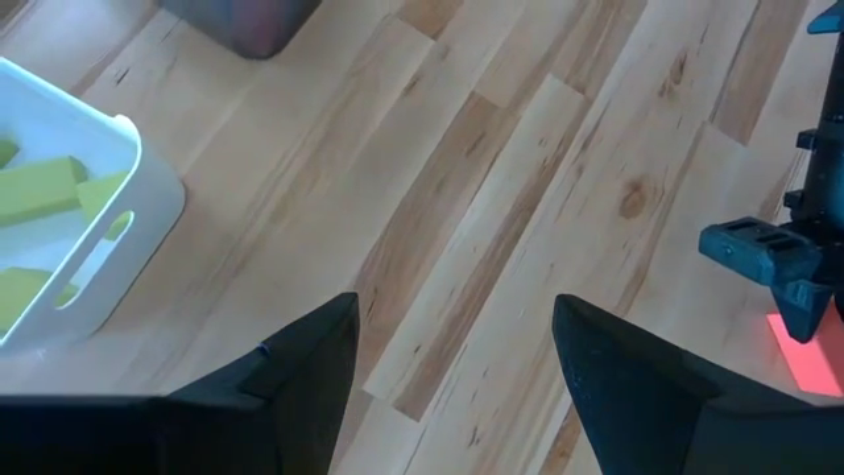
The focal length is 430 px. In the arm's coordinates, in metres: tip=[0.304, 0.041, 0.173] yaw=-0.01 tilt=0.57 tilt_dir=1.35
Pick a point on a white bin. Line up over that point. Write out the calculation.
White bin: at (57, 127)
Going straight down, the gripper lands at: (404, 326)
Error right in the picture: about -0.231 m
Error up in the picture: about 0.128 m
Picture right, in the arm's axes = (cos(yaw), sin(yaw)) = (cos(-0.01), sin(-0.01)) = (1.000, -0.010)
Picture up, in the arm's axes = (-sin(yaw), cos(yaw)) = (0.010, 1.000)
Move = error right * picture right + error up * picture up = -0.231 * (1.000, -0.010) + 0.128 * (0.010, 1.000) = (-0.230, 0.130) m
New position = tip + move = (0.304, 0.041) + (-0.230, 0.130) = (0.074, 0.171) m
Length of the move = sqrt((-0.230)^2 + 0.130^2) = 0.264 m
Already lined up (within 0.02 m)? 0.264 >= 0.02, so no
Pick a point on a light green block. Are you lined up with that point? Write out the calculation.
Light green block: at (21, 281)
Going straight down, the gripper lands at: (404, 326)
Error right in the picture: about -0.224 m
Error up in the picture: about 0.025 m
Picture right, in the arm's axes = (cos(yaw), sin(yaw)) = (cos(-0.01), sin(-0.01)) = (1.000, -0.010)
Picture up, in the arm's axes = (-sin(yaw), cos(yaw)) = (0.010, 1.000)
Move = error right * picture right + error up * picture up = -0.224 * (1.000, -0.010) + 0.025 * (0.010, 1.000) = (-0.224, 0.027) m
New position = tip + move = (0.304, 0.041) + (-0.224, 0.027) = (0.080, 0.068) m
Length of the move = sqrt((-0.224)^2 + 0.027^2) = 0.226 m
Lined up (within 0.02 m)? 0.226 >= 0.02, so no
